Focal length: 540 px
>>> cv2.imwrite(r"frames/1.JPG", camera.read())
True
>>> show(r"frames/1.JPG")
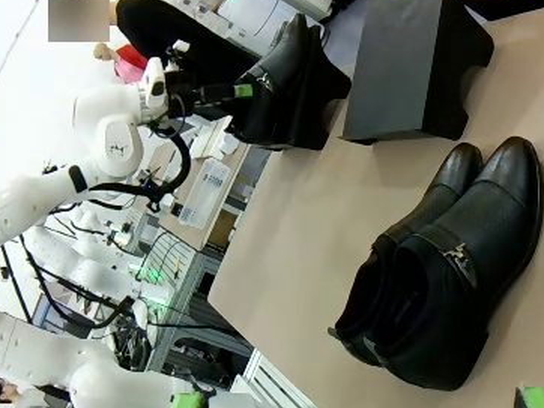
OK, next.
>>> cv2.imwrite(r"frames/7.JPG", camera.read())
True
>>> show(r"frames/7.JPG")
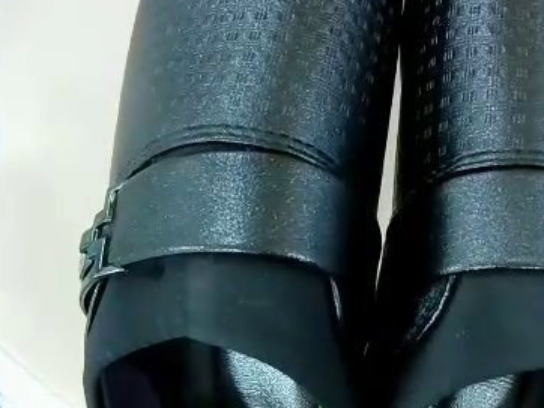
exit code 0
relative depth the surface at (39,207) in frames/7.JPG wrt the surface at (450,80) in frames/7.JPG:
0.9 feet.
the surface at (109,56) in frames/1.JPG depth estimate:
15.4 feet.
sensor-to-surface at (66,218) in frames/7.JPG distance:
1.3 feet.
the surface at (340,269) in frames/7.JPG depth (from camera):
0.4 feet.
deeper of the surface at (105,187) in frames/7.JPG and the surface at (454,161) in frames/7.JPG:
The surface at (105,187) in frames/7.JPG.
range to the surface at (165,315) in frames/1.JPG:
7.0 feet.
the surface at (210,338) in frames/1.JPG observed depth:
7.2 feet.
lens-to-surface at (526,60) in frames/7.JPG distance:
0.4 feet.
